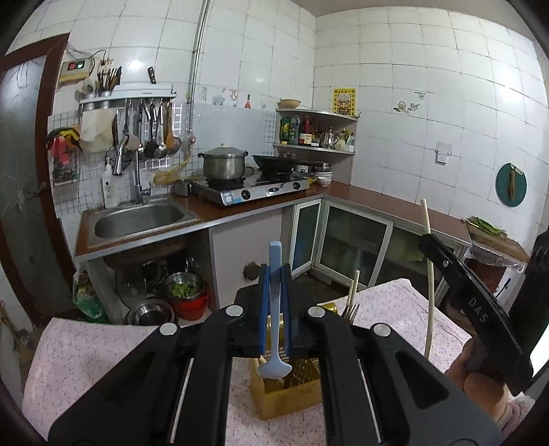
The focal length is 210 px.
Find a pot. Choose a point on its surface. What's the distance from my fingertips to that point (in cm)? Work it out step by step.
Where the fingertips would meet: at (273, 273), depth ~ 13.1 cm
Pot: at (225, 161), depth ~ 108.2 cm
Forward = object depth - fingertip depth = 108.2 - 13.1 = 95.1 cm
Right of the fingertips ~ -25.5 cm
Down from the fingertips ~ -33.7 cm
Distance = sqrt(forward**2 + right**2 + down**2) = sqrt(95.1**2 + (-25.5)**2 + (-33.7)**2) = 104.1 cm
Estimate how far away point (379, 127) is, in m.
1.578
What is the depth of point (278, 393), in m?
0.175
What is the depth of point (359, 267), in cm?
145.1
